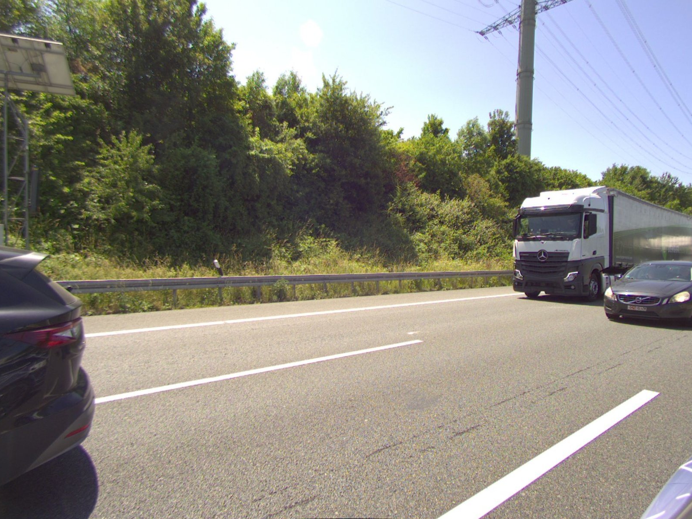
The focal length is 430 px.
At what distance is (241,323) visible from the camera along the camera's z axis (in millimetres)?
9091

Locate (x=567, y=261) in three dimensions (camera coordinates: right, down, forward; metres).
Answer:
(7.43, 0.08, 14.33)

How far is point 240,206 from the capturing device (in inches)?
774

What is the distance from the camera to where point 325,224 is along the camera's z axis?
70.4ft

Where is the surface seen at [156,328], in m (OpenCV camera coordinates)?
(-3.72, 1.29, 8.48)

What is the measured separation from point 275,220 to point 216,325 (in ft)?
39.7

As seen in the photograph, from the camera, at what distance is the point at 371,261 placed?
20459 mm

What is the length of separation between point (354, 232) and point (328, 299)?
10247 millimetres

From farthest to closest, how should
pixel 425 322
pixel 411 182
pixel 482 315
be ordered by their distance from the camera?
1. pixel 411 182
2. pixel 482 315
3. pixel 425 322

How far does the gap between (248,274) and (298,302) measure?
2.05m

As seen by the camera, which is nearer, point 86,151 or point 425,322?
point 425,322

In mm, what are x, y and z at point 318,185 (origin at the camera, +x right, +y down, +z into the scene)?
(-1476, -3883, 23406)

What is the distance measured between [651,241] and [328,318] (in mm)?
16282

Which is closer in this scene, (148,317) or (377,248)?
(148,317)

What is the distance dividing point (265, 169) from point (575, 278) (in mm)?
13857

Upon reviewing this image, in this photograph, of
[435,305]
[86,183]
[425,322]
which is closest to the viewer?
[425,322]

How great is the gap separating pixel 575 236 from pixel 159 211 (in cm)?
1438

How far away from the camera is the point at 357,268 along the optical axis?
659 inches

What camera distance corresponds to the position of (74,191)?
14.7 m

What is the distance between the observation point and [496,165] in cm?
4319

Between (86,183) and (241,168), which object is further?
(241,168)

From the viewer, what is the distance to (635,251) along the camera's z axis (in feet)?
56.4

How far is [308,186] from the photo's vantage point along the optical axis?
2297cm
